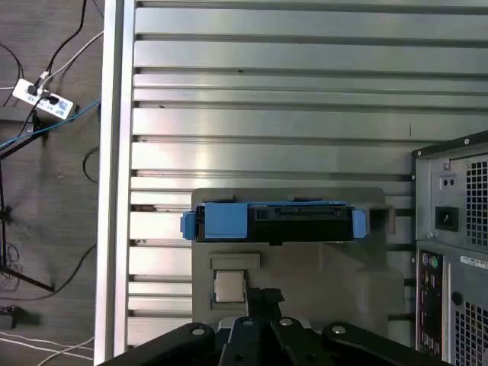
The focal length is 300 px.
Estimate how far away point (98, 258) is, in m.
0.343
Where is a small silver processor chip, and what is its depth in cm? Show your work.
Location: (227, 285)
Endpoints: (214, 286), (245, 286)
Span in pixels = 245 - 214 = 31 px
Real span ≈ 3.3 cm
Distance = focal length × real span / span in pixels = 300 × 3.3 / 31 = 31.9 cm
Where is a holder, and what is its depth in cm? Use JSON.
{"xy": [328, 268], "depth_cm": 33.5}
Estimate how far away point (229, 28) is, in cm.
35.4
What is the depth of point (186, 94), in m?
0.352
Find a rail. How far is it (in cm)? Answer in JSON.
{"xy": [119, 152], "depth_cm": 34.9}
